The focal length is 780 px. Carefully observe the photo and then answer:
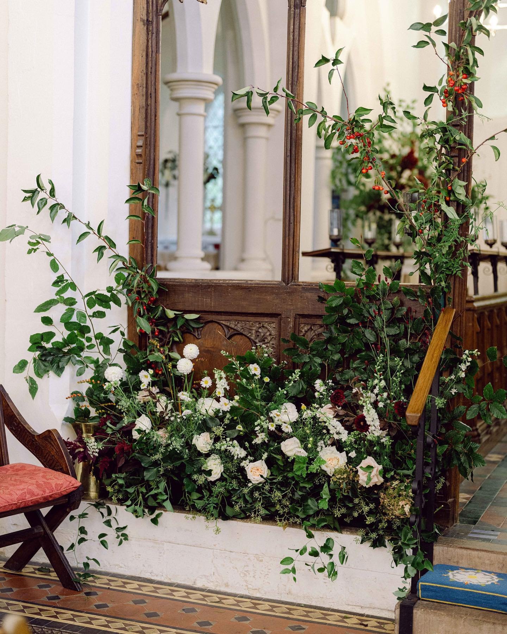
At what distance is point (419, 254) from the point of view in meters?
3.70

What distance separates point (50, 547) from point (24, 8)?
9.02ft

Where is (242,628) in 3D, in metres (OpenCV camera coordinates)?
(-0.05, 1.30, 3.26)

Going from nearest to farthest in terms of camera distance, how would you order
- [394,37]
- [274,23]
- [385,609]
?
[385,609], [274,23], [394,37]

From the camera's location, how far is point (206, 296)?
4.27 meters

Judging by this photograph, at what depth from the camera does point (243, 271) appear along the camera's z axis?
7523 millimetres

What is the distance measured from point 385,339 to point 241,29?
4303mm

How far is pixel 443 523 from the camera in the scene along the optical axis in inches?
146

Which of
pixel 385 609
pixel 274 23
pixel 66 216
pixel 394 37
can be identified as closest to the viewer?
pixel 385 609

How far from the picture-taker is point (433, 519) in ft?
12.1

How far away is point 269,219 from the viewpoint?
7.99 meters

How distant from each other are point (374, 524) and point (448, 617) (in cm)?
59

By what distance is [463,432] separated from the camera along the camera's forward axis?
3.58 meters

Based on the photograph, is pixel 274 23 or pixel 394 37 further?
pixel 394 37

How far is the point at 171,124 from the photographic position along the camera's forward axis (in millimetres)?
12102

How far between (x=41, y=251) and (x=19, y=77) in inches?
36.5

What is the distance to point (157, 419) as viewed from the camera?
3990 mm

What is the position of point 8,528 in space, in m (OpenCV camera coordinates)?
(-1.34, 1.16, 4.27)

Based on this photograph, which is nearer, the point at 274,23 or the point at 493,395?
the point at 493,395

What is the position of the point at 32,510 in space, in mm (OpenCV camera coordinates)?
(-967, 847, 3412)

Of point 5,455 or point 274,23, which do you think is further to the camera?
point 274,23

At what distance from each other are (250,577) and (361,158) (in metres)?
2.03

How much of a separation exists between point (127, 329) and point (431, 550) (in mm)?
2056
